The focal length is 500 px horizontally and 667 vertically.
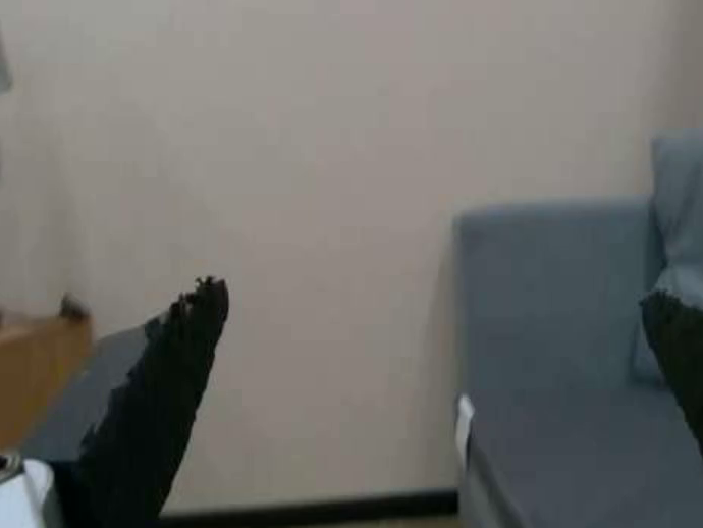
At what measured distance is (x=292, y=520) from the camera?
1240mm

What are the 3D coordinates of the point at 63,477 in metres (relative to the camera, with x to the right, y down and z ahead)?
(-0.042, 0.023, 0.074)

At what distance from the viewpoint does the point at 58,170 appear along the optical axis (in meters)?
1.23

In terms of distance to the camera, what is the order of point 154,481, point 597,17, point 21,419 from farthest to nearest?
1. point 597,17
2. point 21,419
3. point 154,481

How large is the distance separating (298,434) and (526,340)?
580mm

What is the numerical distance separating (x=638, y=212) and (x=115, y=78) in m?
1.21

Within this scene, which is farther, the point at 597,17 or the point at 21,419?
the point at 597,17

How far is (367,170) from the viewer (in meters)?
1.22

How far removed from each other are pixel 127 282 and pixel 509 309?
893 millimetres

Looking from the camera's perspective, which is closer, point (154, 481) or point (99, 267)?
point (154, 481)

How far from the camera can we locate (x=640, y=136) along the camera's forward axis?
1203mm

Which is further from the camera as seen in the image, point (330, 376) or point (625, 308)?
point (330, 376)

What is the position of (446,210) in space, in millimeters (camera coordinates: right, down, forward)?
(235, -97, 1216)

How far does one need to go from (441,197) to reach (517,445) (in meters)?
0.58

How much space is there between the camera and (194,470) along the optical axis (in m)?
1.24

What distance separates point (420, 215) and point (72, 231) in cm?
82.6

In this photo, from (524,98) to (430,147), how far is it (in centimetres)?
24.7

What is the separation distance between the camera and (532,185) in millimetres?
1209

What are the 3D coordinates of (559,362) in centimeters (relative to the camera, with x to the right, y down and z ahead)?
(44.5, 15.8, 102.3)

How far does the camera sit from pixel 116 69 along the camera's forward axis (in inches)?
48.06

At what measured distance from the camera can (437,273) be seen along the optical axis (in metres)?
1.22

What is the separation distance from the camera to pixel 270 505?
1243 millimetres

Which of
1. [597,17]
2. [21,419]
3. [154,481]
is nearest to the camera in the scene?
[154,481]
